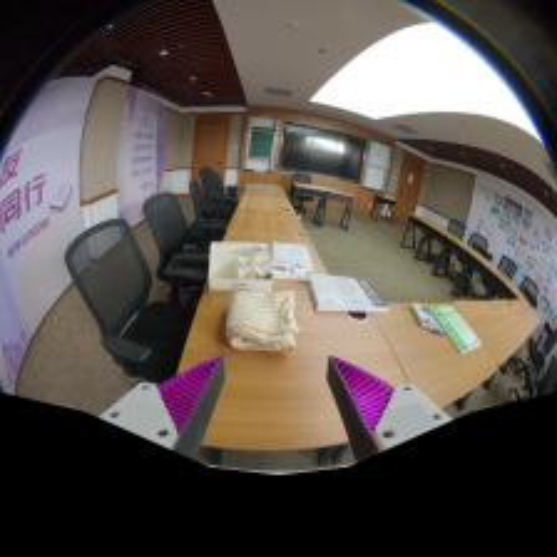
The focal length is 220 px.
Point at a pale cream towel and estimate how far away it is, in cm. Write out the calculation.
Position in the image: (257, 319)
Edges: (227, 320), (294, 320)
Apparent size = 294 − 227 = 67 px
Real size ≈ 17.1 cm
Depth = focal length × real size ÷ apparent size = 220 × 17.1 ÷ 67 = 56.1 cm
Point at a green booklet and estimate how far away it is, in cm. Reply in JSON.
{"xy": [453, 324], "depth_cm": 68.5}
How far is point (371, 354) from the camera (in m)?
0.549
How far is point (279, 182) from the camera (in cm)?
536.4
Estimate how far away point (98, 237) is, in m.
0.684
